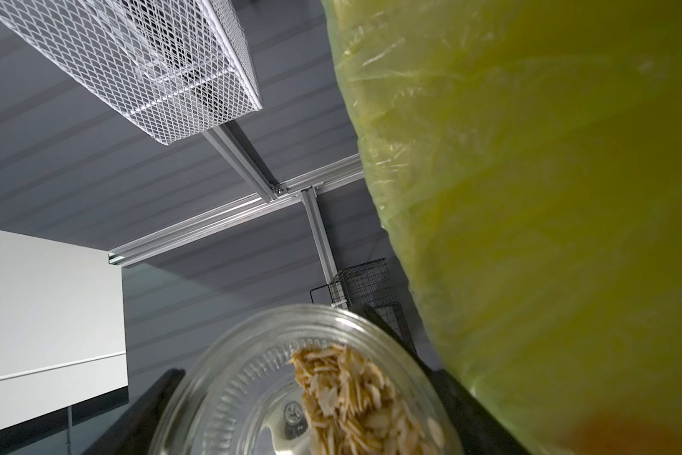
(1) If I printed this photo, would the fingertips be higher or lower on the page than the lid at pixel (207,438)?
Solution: In the photo, the fingertips appear higher than the lid at pixel (207,438).
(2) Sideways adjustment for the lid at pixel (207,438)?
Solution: My estimate is 31 mm left.
